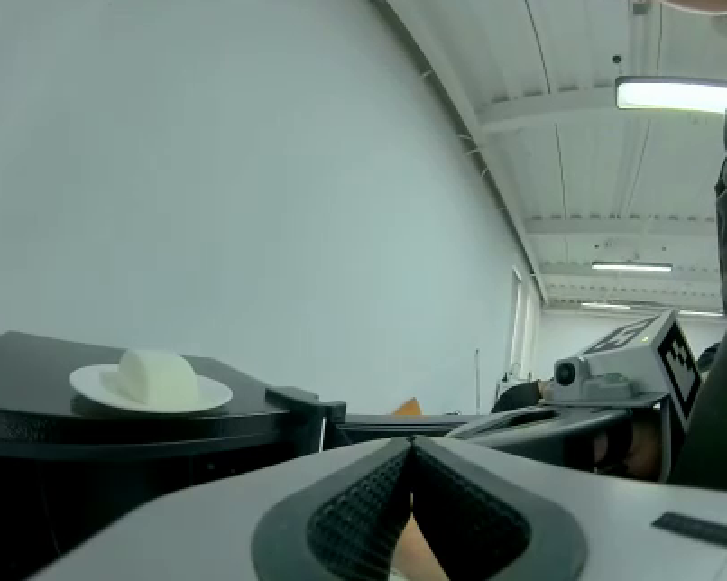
The distance from the camera to the point at (258, 239) is 78.6 centimeters.
The point at (518, 215) is at a depth of 283.1 centimeters.
In this image, the depth of the point at (385, 298) is roughly 125.5 centimeters.
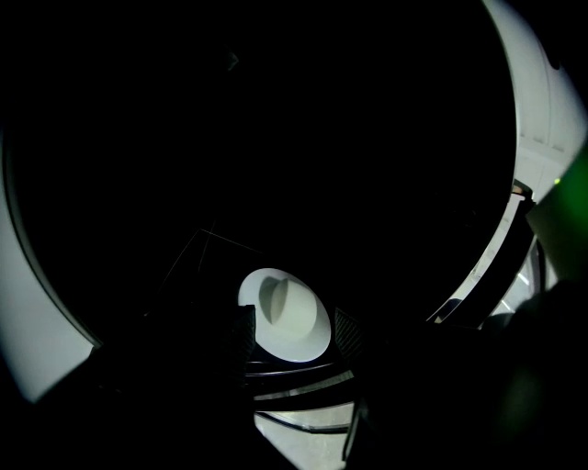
The distance from the camera to the point at (295, 296) is 17.6 centimeters.
The point at (291, 330) is at a depth of 15.6 centimeters.
In this image, the depth of the point at (289, 308) is roughly 16.2 centimeters.
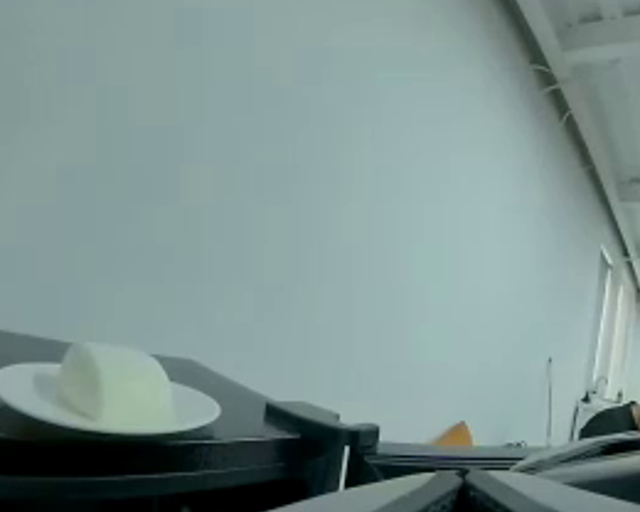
The distance from the camera to the point at (385, 72) is 106.5 centimeters.
The point at (616, 208) is at a depth of 273.1 centimeters.
In this image, the depth of the point at (395, 129) is roughly 109.8 centimeters.
